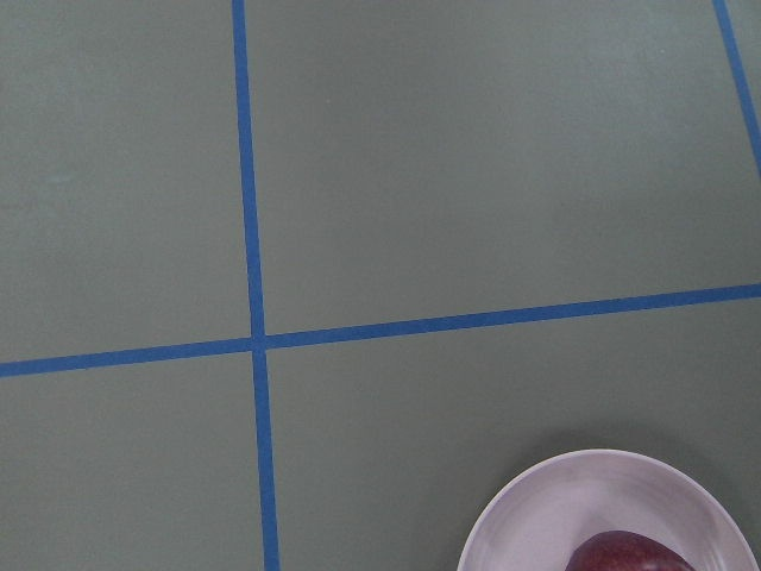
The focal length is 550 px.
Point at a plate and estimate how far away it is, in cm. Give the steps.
Location: (579, 494)
Endpoints: (485, 510), (724, 510)
Span in pixels = 724 - 485 = 239 px
Real span ≈ 15.9 cm
Depth = focal length * real span / span in pixels = 550 * 15.9 / 239 = 36.6 cm
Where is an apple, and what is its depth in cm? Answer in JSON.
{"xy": [616, 550], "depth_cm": 32.8}
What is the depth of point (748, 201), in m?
0.430
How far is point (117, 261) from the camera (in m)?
0.420
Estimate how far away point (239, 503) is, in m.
0.386
